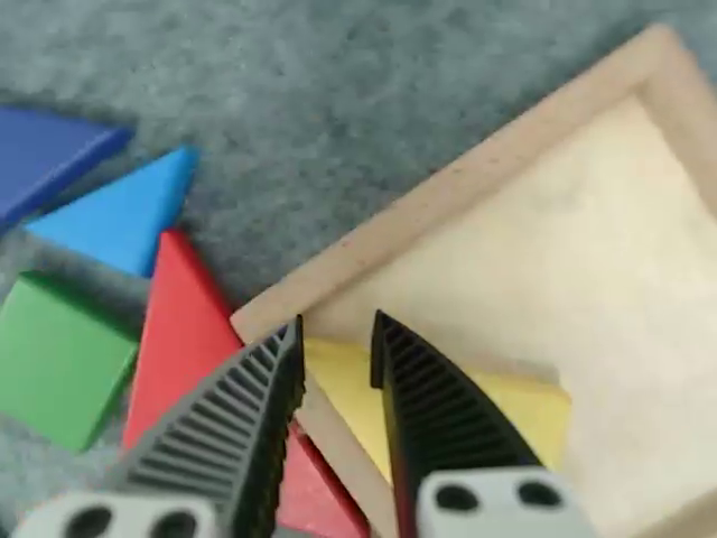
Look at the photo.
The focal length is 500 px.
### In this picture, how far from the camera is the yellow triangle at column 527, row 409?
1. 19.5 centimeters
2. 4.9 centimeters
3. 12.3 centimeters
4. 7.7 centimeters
3.

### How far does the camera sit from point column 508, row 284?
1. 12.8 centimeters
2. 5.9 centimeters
1.

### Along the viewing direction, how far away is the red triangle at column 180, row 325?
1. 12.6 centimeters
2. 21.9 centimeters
1.

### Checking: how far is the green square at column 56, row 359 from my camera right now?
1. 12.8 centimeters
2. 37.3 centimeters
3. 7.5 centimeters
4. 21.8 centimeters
1.

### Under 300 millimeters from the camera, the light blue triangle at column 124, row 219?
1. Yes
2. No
1.

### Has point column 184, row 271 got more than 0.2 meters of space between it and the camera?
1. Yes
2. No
2.

